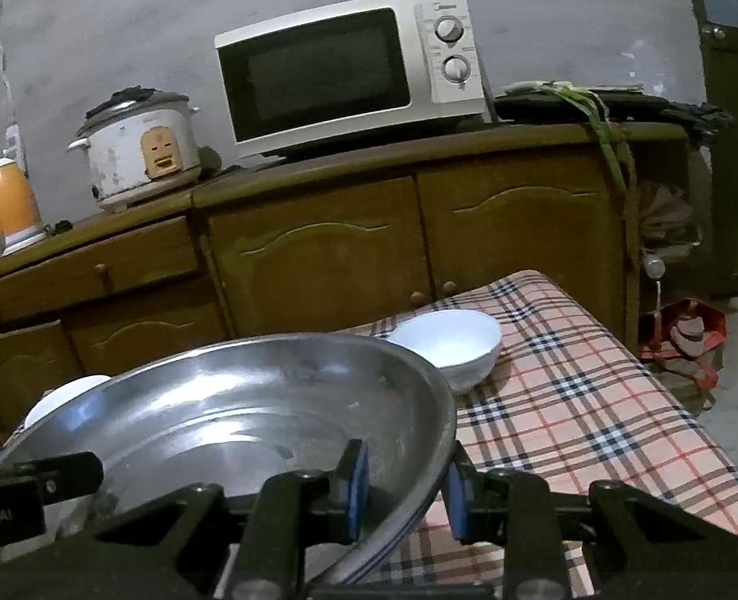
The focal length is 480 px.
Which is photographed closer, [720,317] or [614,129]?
[614,129]

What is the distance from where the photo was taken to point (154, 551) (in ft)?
0.20

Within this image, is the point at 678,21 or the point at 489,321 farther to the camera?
the point at 678,21

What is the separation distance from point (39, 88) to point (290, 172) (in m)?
1.09

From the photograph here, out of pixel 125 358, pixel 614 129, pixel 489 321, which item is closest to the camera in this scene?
pixel 489 321

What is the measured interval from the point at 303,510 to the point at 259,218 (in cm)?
78.1

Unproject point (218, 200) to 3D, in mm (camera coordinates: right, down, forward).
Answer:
(-261, -174, 804)

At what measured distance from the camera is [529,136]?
0.75 metres

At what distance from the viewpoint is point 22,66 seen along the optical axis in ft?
3.71

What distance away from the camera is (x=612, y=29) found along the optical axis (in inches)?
43.14

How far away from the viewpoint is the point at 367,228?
2.698 feet

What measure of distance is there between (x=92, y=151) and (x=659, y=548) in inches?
45.54

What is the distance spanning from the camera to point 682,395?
969 millimetres

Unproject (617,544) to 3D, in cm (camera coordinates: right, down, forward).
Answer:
(3.8, 3.7, 6.1)

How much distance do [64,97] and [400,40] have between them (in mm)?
1084

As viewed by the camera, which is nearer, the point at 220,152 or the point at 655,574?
the point at 655,574

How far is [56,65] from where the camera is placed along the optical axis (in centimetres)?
114.2

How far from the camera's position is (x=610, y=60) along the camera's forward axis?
112.8 centimetres

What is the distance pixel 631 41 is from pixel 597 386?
1.17m

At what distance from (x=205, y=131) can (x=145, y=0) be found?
469 millimetres

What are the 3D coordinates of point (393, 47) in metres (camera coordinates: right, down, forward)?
(0.038, -0.449, 0.777)

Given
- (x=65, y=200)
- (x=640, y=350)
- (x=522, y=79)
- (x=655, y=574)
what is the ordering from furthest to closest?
(x=65, y=200), (x=522, y=79), (x=640, y=350), (x=655, y=574)

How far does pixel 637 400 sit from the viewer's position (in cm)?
42.8
